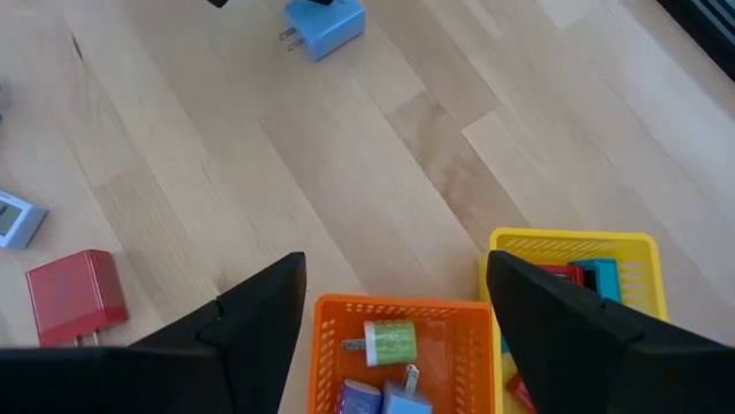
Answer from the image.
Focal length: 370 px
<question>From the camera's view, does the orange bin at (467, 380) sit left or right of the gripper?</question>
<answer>right</answer>
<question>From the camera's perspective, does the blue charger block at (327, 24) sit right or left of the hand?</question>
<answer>left</answer>
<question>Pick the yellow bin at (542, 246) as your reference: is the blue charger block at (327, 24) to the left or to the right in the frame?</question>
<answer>left</answer>
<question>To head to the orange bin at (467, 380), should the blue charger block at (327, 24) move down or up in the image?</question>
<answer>down</answer>
